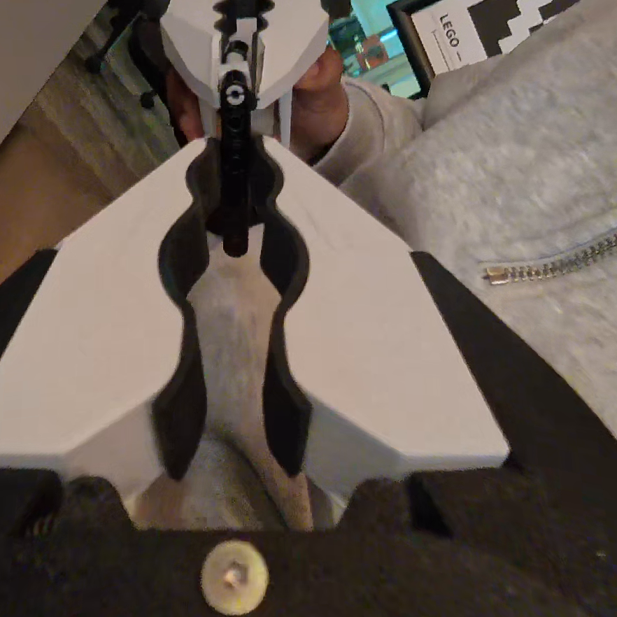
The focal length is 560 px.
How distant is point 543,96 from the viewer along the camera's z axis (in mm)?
290

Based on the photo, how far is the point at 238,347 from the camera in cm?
21.8

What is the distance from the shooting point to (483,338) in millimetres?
85

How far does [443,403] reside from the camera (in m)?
0.076

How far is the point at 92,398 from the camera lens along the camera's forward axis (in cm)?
7.1

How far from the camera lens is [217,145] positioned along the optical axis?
4.95 inches
